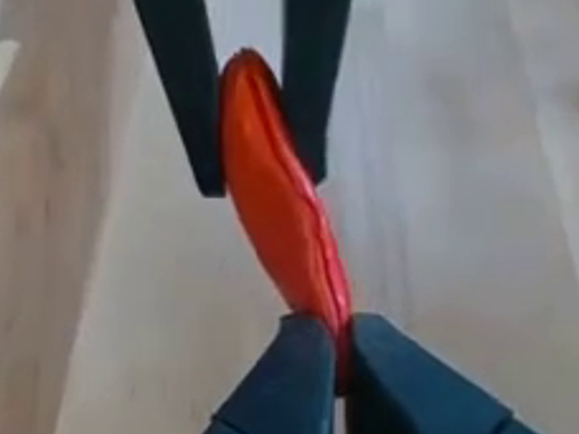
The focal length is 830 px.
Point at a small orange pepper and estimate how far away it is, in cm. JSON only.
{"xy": [275, 199], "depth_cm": 11.7}
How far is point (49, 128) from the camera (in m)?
0.26
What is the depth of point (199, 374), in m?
0.21
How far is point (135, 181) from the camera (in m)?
0.25
